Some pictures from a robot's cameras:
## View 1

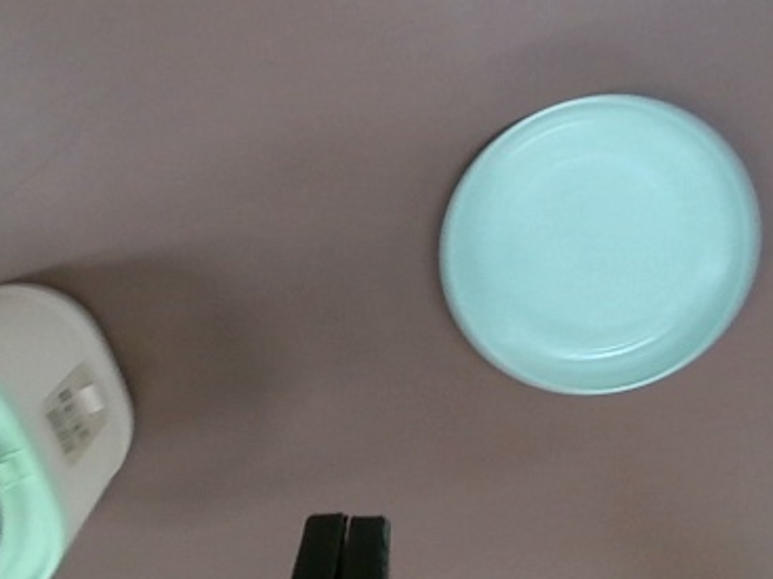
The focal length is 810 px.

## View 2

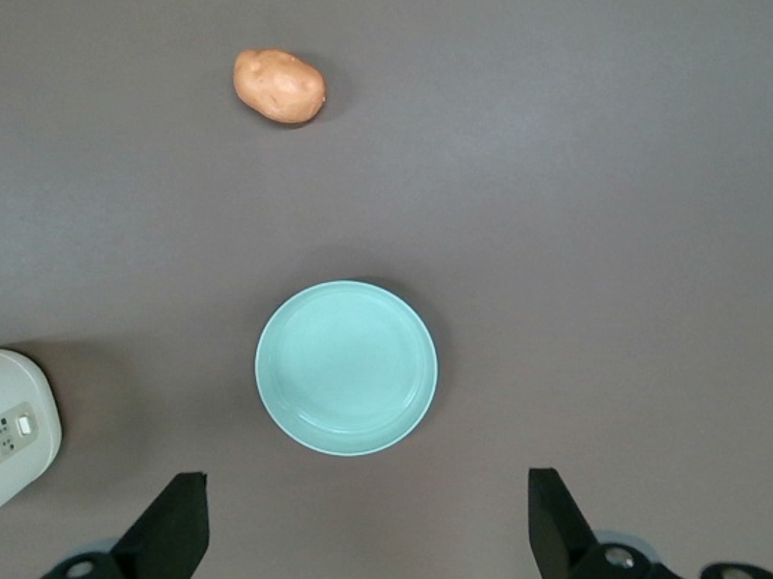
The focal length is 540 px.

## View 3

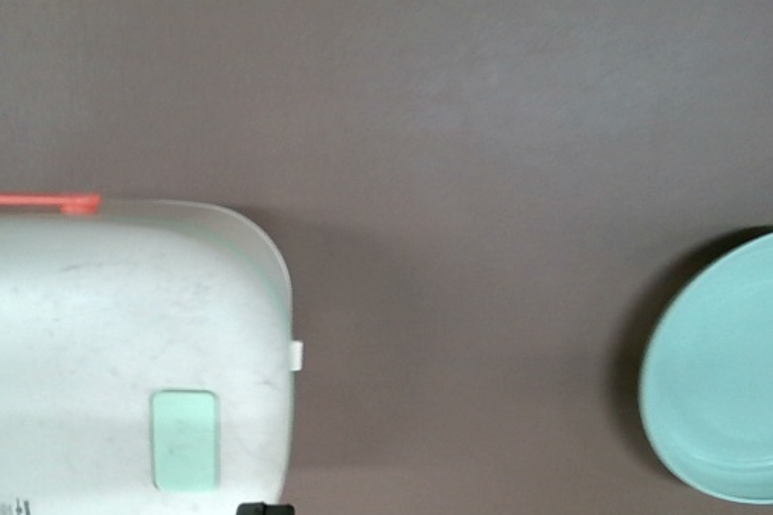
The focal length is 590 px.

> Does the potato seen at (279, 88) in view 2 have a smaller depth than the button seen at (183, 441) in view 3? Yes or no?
No
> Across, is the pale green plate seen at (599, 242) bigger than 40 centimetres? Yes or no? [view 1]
No
